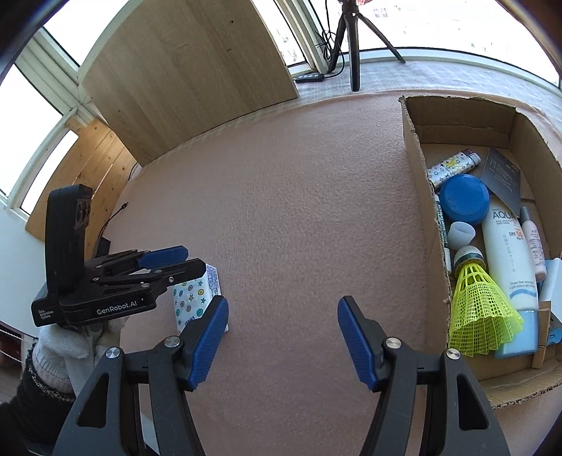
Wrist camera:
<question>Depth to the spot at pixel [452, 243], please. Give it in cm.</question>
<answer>Approx. 12.8 centimeters.</answer>
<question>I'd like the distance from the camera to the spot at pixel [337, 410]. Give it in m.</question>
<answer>Approx. 0.129 meters.</answer>
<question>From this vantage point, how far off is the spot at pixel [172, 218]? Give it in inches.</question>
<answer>Approx. 13.1 inches.</answer>
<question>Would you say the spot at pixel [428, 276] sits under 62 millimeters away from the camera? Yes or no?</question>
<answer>No.</answer>
